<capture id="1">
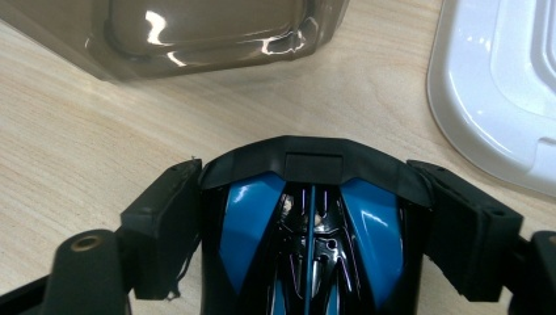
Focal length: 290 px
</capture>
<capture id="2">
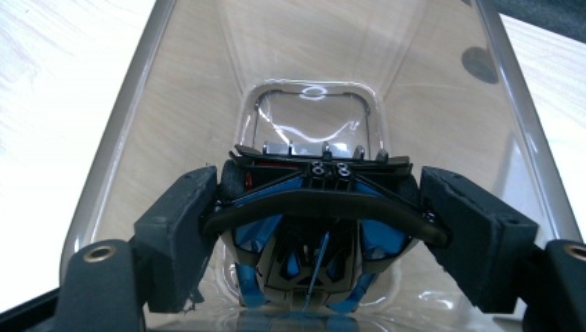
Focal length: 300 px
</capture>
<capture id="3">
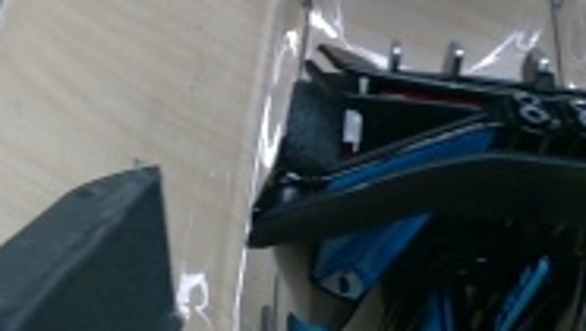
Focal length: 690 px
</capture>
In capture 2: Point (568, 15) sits 124.7 cm from the camera.
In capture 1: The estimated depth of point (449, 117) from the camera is 11.5 cm.
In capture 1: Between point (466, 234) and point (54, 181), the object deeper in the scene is point (54, 181).
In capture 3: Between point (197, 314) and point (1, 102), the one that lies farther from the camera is point (1, 102).
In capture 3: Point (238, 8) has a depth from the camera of 28.7 cm.
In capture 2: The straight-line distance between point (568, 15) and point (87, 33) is 172.1 cm.
